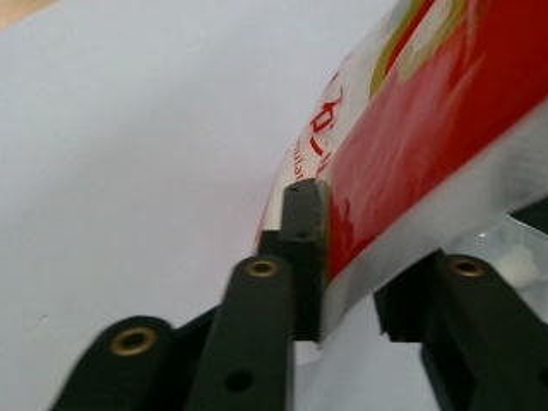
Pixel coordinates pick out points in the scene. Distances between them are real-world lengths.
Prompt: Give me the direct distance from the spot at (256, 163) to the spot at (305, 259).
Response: ~16.2 cm

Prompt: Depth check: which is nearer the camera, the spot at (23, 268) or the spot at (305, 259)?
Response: the spot at (305, 259)

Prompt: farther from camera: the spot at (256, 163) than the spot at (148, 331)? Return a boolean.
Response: true

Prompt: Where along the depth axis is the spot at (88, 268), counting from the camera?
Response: ~19.6 cm

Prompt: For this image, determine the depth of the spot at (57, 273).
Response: ~19.3 cm

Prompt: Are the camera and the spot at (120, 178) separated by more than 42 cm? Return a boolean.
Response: false

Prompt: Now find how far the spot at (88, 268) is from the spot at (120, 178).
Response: ~5.4 cm

